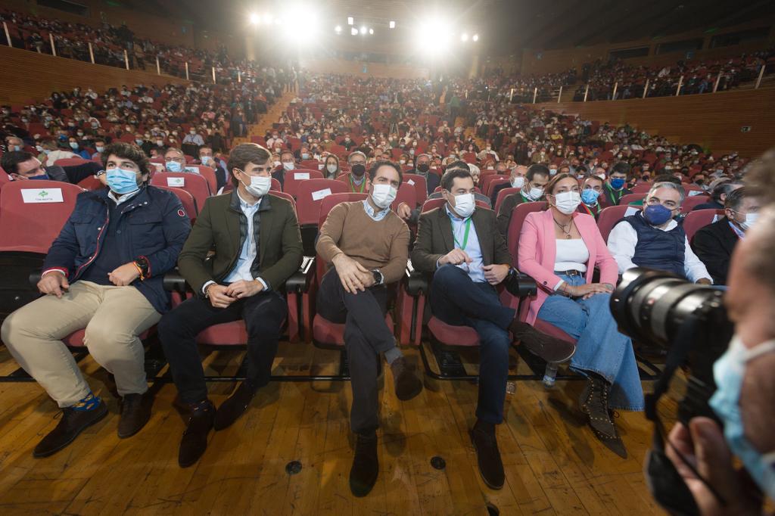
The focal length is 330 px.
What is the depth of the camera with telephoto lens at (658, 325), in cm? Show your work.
Edges: (679, 277), (679, 418)
Physical size ≈ 24.6 cm
Size in the image = 418 − 277 = 141 px
Distance from the camera = focal length × physical size ÷ size in the image = 330 × 24.6 ÷ 141 = 57.6 cm
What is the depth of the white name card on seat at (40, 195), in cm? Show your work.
Edges: (21, 196), (62, 195)
Physical size ≈ 24.1 cm
Size in the image = √((62 − 21)² + (196 − 195)²) = 41 px
Distance from the camera = focal length × physical size ÷ size in the image = 330 × 24.1 ÷ 41 = 194.0 cm
